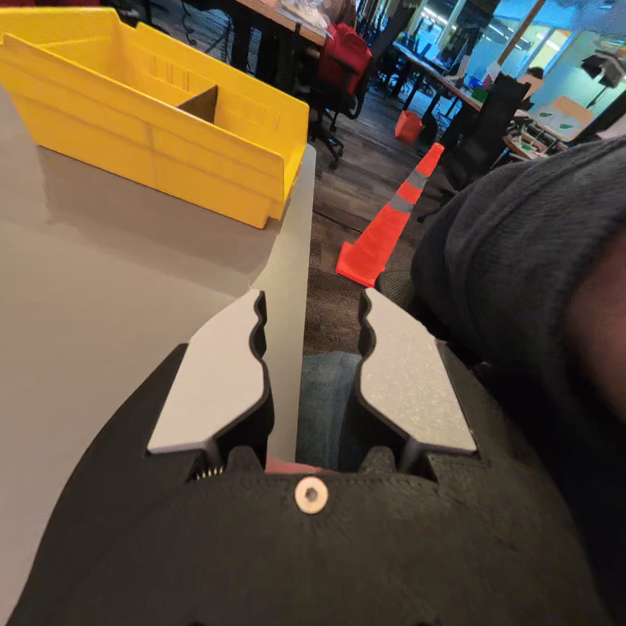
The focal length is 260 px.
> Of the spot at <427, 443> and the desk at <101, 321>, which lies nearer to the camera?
The spot at <427, 443>
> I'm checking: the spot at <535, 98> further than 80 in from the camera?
Yes
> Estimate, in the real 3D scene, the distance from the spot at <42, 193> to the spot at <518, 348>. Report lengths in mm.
404 mm
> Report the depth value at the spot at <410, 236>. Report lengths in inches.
83.9 in
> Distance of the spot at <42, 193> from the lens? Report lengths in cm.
26.2 cm
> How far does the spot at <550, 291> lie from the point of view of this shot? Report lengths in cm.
7.6 cm
